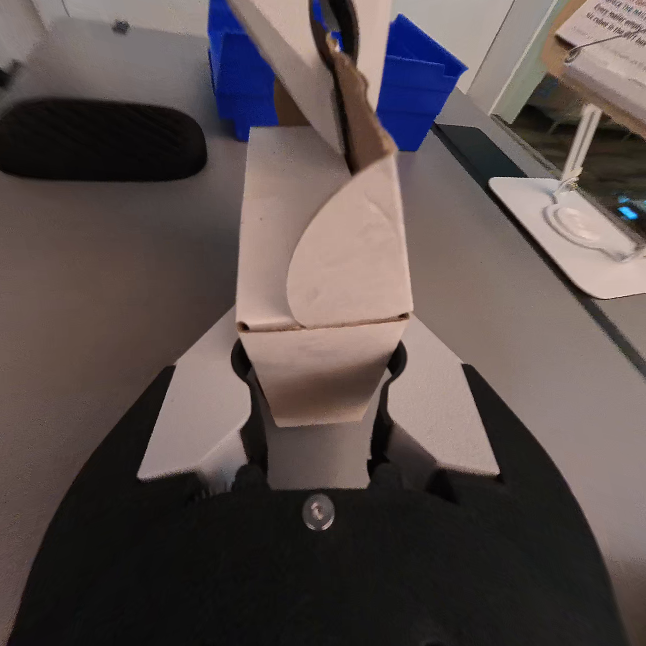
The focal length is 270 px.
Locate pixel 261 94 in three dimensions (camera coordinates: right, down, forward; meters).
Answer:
(-0.068, -0.252, 0.299)

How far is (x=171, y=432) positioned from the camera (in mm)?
68

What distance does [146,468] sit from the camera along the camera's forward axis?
0.200 feet

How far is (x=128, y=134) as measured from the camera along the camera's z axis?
0.276 m

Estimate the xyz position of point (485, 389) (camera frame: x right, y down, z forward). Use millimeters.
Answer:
(48, 20, 81)

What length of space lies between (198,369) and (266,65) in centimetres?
33.7

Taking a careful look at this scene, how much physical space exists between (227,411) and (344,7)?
14.3 centimetres

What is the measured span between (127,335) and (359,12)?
21.0 cm

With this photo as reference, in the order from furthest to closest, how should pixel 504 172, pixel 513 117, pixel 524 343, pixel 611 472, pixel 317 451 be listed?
1. pixel 513 117
2. pixel 504 172
3. pixel 524 343
4. pixel 611 472
5. pixel 317 451

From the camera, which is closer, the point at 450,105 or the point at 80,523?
the point at 80,523

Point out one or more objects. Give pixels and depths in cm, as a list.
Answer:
- grey table [105,279]: 20.7 cm
- white mailer box [272,244]: 9.3 cm

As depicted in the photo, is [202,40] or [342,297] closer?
[342,297]

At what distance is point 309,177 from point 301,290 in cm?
5.7

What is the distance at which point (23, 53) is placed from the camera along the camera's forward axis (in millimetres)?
1736

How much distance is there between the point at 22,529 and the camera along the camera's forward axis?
0.129 metres

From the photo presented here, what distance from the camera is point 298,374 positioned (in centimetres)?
10.5

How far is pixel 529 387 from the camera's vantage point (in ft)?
0.742

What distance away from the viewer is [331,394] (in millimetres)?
124
